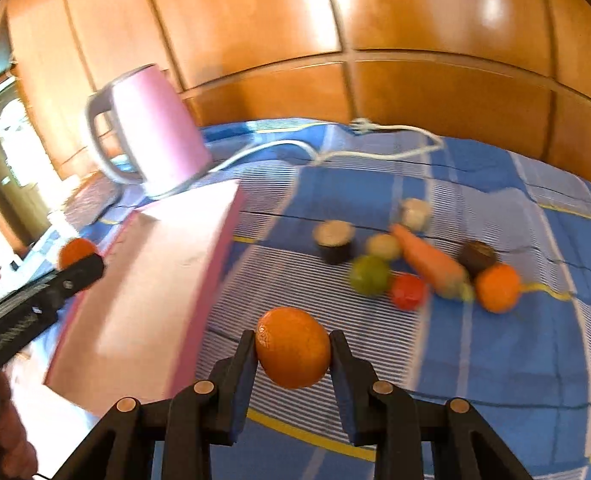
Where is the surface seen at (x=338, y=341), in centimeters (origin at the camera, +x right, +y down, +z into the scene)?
(1.8, 4.3, 10.4)

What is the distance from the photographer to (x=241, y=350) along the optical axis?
9.8 cm

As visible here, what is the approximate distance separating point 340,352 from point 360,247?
0.163 m

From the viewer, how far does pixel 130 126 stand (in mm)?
338

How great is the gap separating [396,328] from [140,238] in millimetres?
359

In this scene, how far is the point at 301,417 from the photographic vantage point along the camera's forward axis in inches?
5.46

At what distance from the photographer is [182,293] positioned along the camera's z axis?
239mm

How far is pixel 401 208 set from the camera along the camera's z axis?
0.907 ft

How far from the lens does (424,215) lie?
0.236 meters

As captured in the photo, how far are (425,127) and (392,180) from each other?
0.675 feet

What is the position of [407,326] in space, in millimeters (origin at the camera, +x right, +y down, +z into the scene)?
(84, 62, 176)

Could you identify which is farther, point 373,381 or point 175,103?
point 175,103

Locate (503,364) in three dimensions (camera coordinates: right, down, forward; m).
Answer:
(0.151, 0.084, 0.128)

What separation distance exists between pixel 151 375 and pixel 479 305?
0.279 metres

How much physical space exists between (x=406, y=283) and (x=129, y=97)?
0.455 m

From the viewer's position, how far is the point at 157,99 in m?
0.343

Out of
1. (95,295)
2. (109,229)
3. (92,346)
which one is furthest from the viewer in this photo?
(109,229)

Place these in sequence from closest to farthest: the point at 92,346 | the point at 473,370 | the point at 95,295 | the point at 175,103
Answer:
the point at 473,370
the point at 92,346
the point at 95,295
the point at 175,103

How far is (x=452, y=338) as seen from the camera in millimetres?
157

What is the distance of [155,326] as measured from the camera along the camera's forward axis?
0.701 ft

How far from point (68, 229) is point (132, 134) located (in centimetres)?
30.9

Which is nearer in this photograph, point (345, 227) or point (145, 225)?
point (345, 227)

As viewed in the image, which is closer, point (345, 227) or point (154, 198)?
point (345, 227)
